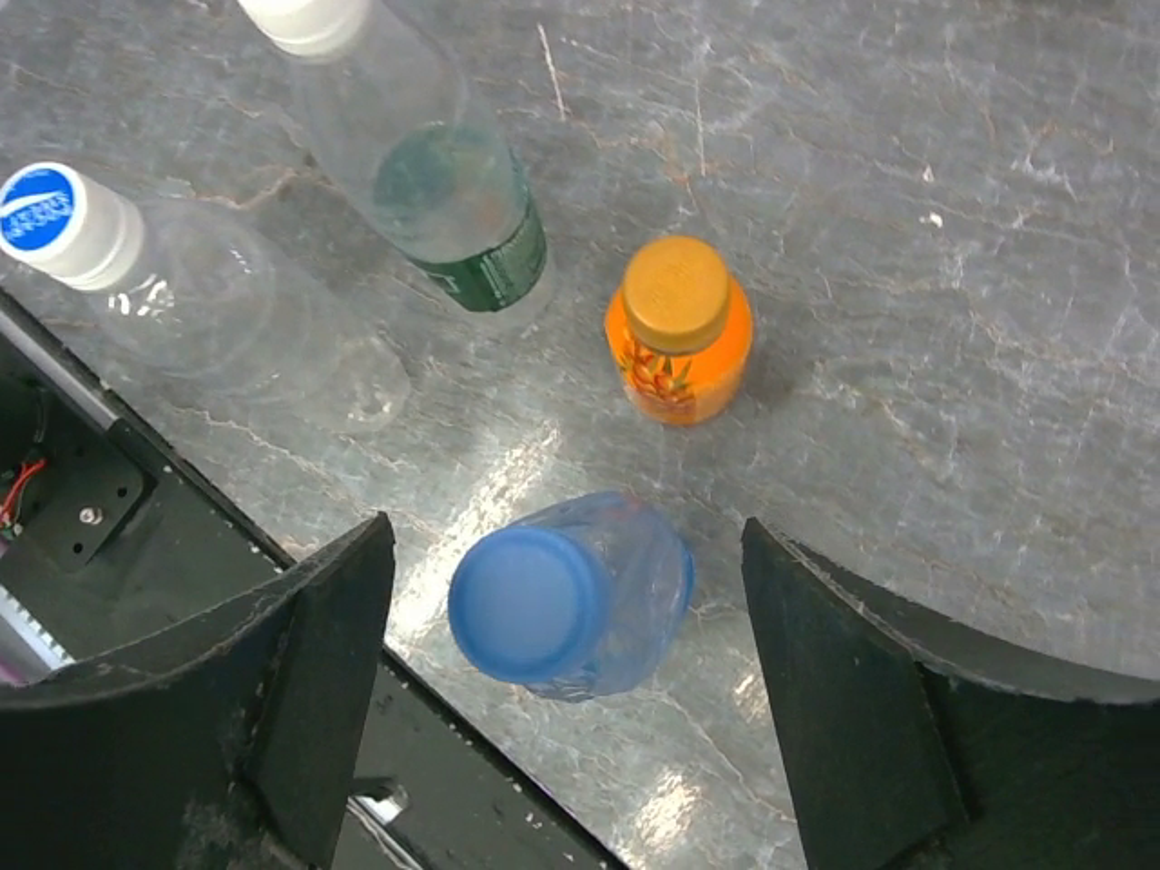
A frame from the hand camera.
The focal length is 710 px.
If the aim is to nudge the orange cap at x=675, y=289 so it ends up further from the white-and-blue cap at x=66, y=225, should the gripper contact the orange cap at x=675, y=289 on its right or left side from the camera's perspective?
left
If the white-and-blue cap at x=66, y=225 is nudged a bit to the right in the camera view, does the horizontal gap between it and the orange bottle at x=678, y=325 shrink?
yes
